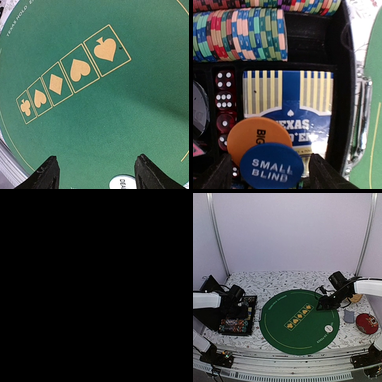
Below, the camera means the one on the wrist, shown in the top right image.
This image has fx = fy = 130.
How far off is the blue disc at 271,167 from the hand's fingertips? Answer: around 0.3 inches
